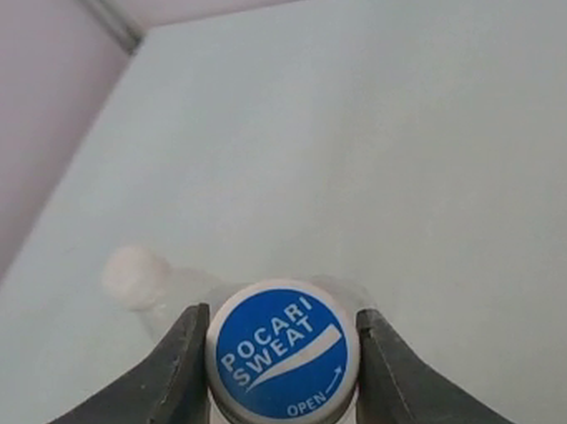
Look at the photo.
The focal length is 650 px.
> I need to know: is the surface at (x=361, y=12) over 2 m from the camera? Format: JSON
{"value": false}
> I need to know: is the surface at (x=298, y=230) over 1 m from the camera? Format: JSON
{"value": false}
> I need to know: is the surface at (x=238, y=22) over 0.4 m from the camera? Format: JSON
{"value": true}
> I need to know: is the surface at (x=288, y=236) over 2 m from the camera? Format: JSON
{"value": false}
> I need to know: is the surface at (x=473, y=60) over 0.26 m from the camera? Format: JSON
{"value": true}
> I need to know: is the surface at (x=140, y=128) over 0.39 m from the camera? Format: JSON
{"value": true}
